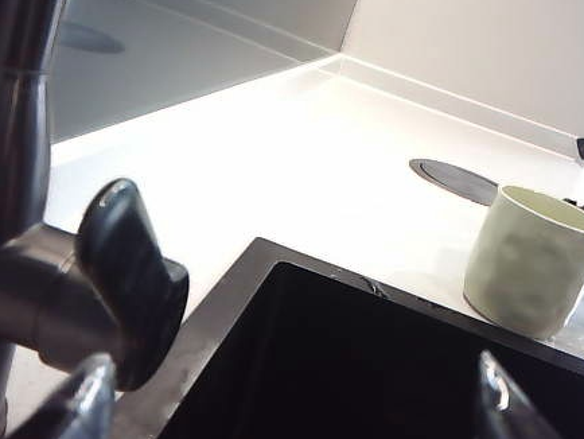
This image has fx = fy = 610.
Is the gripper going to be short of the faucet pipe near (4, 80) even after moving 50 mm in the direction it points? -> Yep.
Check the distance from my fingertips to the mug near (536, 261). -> Approximately 39.3 cm.
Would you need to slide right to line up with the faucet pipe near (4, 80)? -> Nope.
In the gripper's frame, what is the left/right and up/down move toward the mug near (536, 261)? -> Right 14.3 cm, down 22.4 cm.
